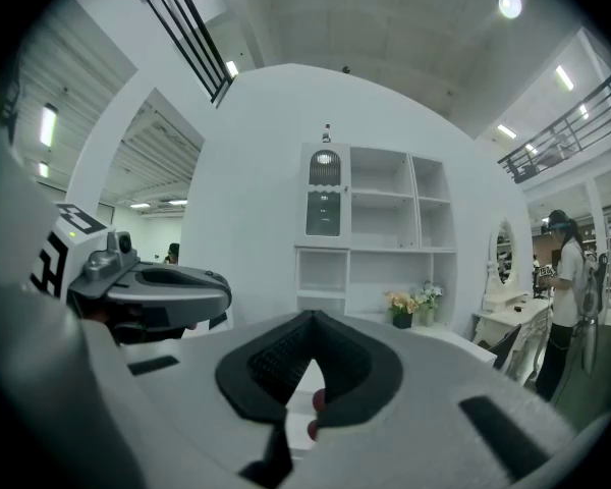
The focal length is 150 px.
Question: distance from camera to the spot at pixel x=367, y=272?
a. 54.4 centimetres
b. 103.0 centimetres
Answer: b.

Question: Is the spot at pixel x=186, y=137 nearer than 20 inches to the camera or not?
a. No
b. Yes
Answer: a.

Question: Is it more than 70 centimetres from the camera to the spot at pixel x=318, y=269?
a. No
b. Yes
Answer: b.

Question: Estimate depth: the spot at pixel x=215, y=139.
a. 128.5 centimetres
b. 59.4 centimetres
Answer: a.

